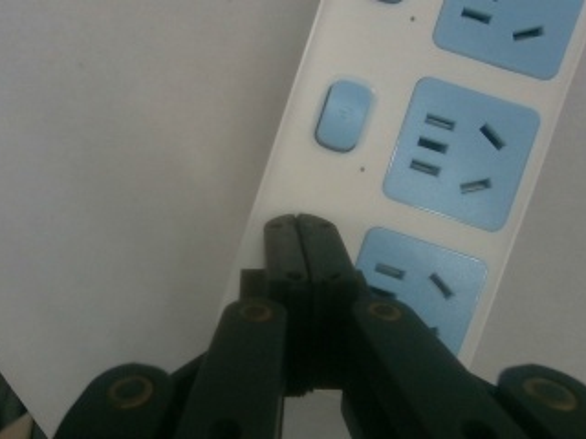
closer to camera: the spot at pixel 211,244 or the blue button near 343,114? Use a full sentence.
For the spot at pixel 211,244 versus the blue button near 343,114, closer to the camera is the blue button near 343,114.
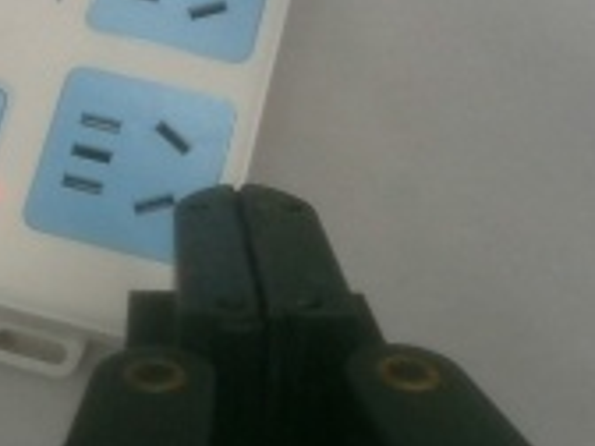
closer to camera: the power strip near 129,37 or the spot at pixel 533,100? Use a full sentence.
For the power strip near 129,37 versus the spot at pixel 533,100, closer to the camera is the power strip near 129,37.
